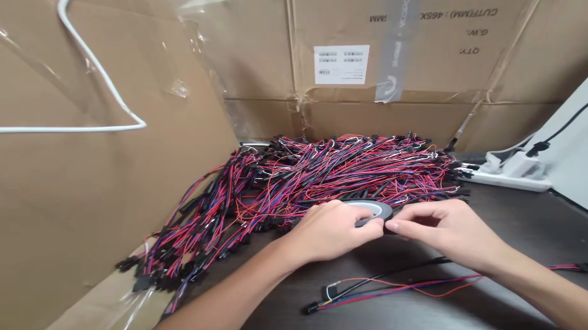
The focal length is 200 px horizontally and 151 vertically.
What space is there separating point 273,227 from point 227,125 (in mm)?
331

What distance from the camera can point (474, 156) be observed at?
447 millimetres

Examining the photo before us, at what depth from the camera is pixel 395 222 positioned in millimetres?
208

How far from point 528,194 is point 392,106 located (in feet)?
1.139

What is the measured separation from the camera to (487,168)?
0.354 m

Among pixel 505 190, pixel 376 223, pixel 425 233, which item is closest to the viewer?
pixel 425 233

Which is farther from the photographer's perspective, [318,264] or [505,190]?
[505,190]

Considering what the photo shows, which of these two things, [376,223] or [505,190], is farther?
[505,190]

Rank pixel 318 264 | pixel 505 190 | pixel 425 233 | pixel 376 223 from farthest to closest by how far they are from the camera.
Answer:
pixel 505 190
pixel 318 264
pixel 376 223
pixel 425 233

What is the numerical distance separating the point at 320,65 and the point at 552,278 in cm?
48.1

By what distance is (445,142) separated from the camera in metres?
0.450

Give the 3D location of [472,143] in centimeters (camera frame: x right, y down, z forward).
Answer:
(40.7, -6.6, 41.6)

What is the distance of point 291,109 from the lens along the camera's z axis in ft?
1.603

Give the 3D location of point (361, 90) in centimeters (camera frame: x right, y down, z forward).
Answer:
(13.8, -19.9, 39.9)

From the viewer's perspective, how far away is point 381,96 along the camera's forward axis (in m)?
0.397

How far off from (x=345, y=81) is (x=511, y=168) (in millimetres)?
387

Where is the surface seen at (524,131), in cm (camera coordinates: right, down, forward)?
(50.6, -9.8, 38.7)

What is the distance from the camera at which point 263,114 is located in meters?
0.522

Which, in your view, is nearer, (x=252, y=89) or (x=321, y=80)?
(x=321, y=80)

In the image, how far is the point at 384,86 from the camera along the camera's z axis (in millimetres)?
384

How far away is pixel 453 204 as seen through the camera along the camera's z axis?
18.2 cm

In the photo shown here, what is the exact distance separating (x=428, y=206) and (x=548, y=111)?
45.3 cm

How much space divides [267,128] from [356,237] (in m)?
0.447
